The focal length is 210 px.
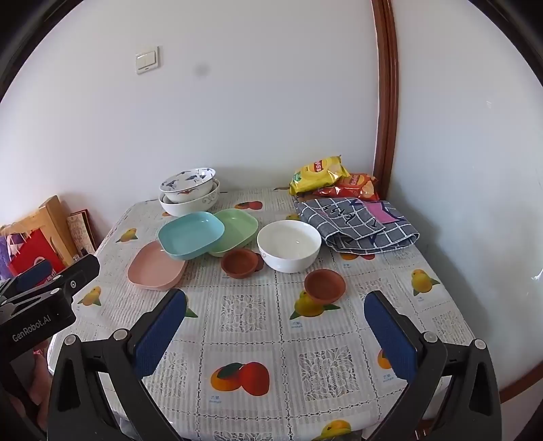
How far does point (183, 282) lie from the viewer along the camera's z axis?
0.387 metres

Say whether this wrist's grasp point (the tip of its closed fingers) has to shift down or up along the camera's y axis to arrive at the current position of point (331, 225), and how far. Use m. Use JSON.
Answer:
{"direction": "up", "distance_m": 0.048}

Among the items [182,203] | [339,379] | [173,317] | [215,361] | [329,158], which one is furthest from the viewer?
[329,158]

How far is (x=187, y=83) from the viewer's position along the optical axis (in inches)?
19.74

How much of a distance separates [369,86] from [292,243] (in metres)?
0.623

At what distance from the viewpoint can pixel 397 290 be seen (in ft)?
1.132

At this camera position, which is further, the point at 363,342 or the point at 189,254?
the point at 189,254

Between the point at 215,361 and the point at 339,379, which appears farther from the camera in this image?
the point at 215,361

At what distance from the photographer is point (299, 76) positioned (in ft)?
1.750

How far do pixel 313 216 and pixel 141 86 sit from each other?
0.704 m

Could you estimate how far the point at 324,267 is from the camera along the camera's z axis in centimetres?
41.0

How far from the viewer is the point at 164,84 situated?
1.589 ft

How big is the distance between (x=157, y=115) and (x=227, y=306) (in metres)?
0.641

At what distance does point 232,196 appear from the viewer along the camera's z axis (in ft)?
2.218

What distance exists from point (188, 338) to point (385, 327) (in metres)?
0.311

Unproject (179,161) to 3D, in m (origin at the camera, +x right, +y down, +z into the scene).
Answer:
(-0.338, -0.242, 0.647)

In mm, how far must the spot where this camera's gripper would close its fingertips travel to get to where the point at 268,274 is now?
279

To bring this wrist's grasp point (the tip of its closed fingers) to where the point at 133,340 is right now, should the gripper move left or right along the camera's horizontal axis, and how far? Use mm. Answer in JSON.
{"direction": "left", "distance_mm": 56}

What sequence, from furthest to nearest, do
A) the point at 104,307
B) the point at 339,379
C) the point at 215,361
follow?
the point at 104,307 → the point at 215,361 → the point at 339,379

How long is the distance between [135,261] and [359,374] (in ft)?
1.608

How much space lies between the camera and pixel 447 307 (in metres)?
0.287

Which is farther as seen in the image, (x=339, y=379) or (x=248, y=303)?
(x=248, y=303)

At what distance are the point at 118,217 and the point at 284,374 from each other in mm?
884

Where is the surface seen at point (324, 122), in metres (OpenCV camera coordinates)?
(0.165, -0.368, 0.629)

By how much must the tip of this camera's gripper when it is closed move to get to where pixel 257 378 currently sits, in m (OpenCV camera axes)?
(-0.026, 0.168, 0.110)

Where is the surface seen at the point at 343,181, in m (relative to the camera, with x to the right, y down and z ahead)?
(0.206, -0.152, 0.604)

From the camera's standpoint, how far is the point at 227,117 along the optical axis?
58.8 centimetres
